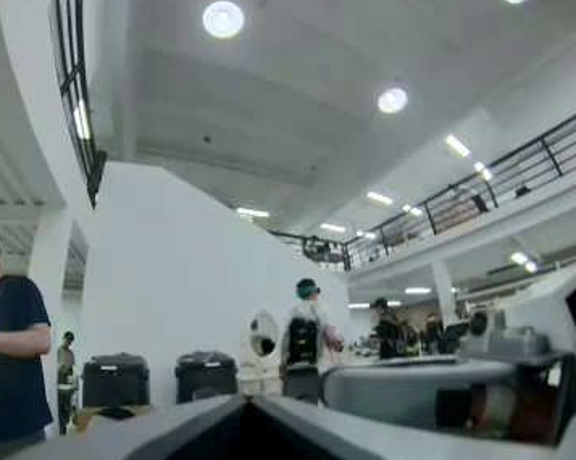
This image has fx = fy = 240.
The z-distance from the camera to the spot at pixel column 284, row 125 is 18.4 ft.
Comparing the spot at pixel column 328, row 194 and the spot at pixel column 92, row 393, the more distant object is the spot at pixel column 328, row 194.
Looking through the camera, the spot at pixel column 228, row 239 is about 10.7 ft away.
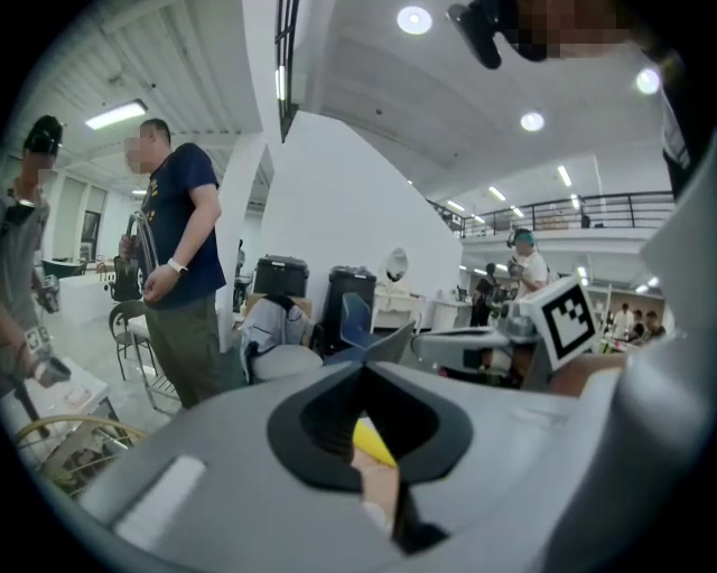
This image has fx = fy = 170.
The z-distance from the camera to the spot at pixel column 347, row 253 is 8.3 ft.
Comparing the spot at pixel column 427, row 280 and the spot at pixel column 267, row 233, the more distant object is the spot at pixel column 427, row 280.
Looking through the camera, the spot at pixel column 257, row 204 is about 13.3 ft away.
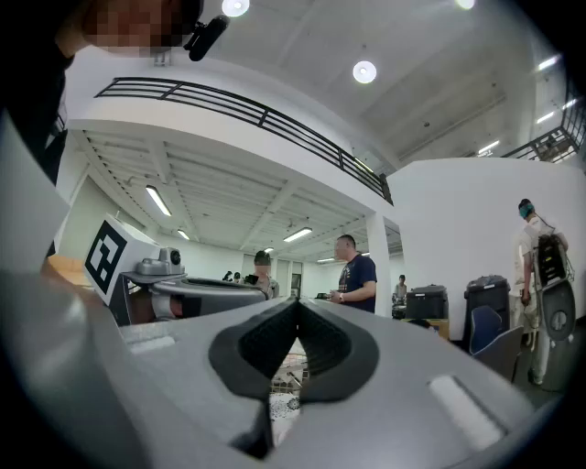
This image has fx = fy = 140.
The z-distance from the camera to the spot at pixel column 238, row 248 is 18.3 ft.
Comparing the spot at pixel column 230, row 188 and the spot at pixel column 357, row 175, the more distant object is the spot at pixel column 357, row 175.
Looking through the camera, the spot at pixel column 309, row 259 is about 18.6 ft away.
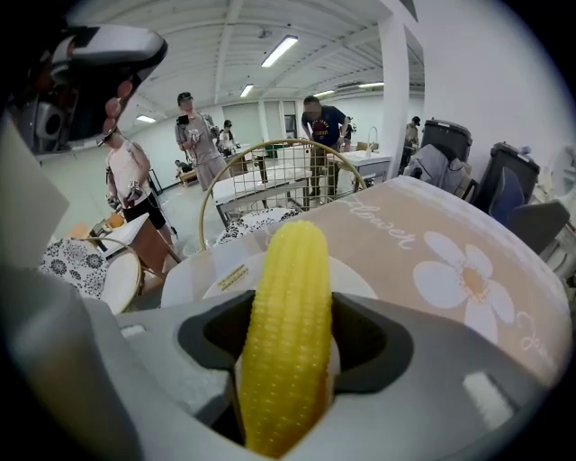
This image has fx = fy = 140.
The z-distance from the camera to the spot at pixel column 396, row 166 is 4.5 ft.
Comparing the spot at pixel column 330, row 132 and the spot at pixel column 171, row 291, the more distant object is the spot at pixel column 330, row 132.
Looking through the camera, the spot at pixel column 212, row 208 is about 7.8 ft away.
